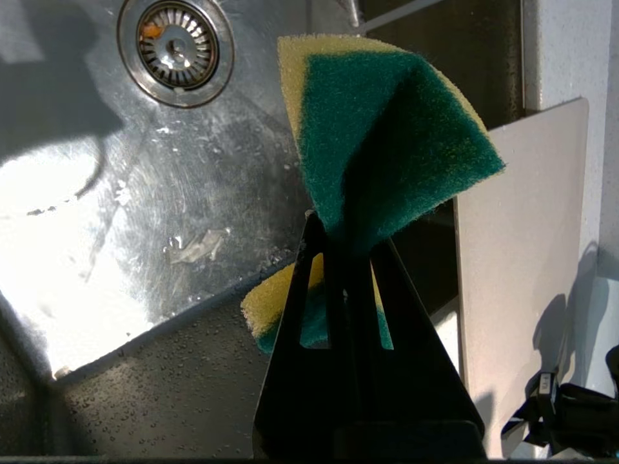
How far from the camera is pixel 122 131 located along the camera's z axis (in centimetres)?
39.7

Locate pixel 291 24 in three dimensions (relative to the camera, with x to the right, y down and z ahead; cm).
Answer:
(-2.1, -23.8, 48.4)

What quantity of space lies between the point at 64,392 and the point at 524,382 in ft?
1.592

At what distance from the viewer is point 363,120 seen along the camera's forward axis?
0.096 metres

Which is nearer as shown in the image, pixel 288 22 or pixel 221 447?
pixel 221 447

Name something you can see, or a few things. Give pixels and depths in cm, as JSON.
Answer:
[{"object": "soft sponge", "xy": [382, 136], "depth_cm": 9.7}]

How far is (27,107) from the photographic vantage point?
35.1cm

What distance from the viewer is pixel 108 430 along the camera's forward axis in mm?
340

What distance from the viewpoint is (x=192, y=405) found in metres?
0.348

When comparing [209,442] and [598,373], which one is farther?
[598,373]

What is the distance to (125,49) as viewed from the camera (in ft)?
1.278

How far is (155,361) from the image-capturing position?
409 millimetres

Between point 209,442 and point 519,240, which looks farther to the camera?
point 519,240

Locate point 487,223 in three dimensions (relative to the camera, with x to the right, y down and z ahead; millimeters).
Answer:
(158, -7, 373)

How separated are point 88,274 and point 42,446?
0.485 ft

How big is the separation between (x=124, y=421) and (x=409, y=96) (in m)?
0.362

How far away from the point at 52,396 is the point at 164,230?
0.185 metres

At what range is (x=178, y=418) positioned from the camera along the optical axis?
0.338m
